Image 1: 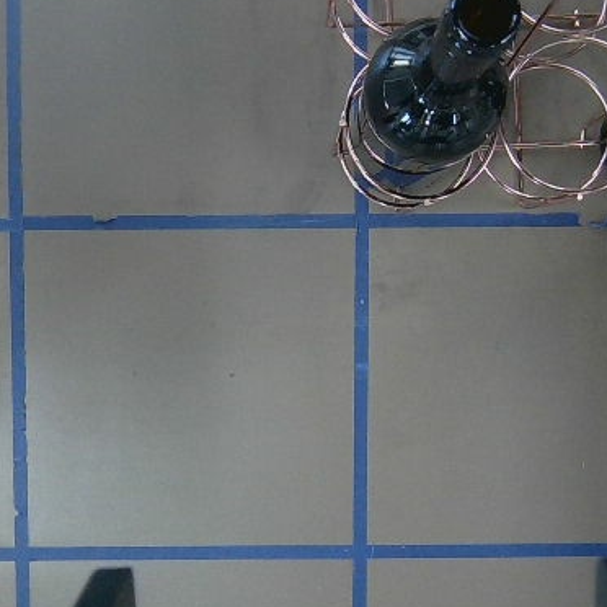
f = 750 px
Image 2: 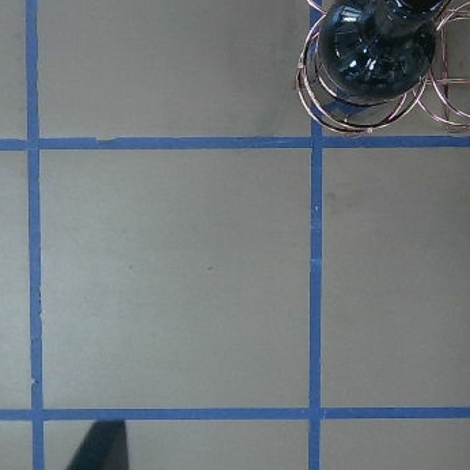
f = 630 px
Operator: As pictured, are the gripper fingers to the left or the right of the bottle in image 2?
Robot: left
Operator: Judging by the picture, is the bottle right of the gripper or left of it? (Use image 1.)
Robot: right
